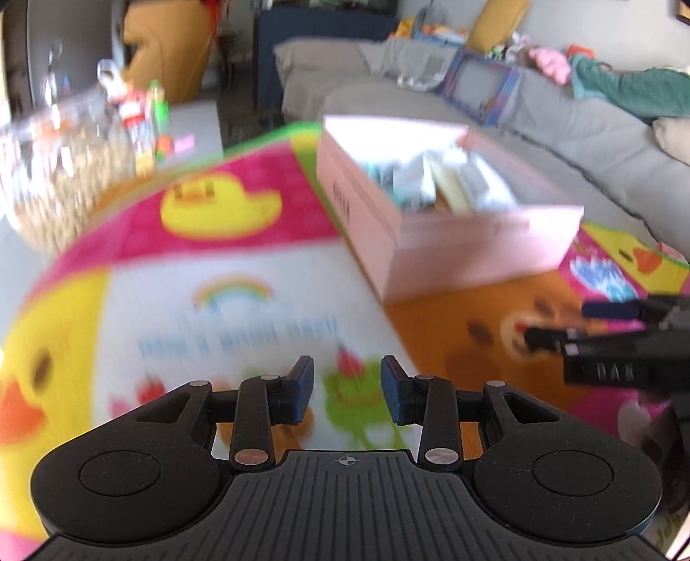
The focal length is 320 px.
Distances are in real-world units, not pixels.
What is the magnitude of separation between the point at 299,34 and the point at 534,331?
7.321 ft

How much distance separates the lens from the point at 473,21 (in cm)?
119.4

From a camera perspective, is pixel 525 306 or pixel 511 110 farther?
pixel 511 110

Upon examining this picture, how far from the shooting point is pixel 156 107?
0.92 metres

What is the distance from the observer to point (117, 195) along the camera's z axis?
32.4cm

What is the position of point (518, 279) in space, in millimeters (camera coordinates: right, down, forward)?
(154, -5, 256)

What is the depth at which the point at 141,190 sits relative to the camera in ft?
1.05

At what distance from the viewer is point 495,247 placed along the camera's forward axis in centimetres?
22.0

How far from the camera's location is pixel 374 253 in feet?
0.74

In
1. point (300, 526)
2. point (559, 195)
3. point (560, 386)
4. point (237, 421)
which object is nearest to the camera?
point (300, 526)

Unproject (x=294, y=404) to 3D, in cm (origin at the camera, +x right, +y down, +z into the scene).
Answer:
(-1.6, 3.7, 9.5)

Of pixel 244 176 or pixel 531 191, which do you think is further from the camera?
pixel 244 176

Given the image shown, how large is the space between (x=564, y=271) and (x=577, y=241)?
0.10m

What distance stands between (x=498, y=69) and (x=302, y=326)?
1.31 metres

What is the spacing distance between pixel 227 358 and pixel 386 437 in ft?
0.33

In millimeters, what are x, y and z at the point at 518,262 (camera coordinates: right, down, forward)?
(147, -19, 245)

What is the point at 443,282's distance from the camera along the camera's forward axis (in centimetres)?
22.8

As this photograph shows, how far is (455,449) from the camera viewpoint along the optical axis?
0.06 m

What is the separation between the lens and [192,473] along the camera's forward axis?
0.168ft

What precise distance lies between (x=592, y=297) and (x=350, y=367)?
0.25m

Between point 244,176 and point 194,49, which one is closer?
point 244,176

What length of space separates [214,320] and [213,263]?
57mm

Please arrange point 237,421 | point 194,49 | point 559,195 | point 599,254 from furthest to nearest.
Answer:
point 194,49
point 599,254
point 559,195
point 237,421
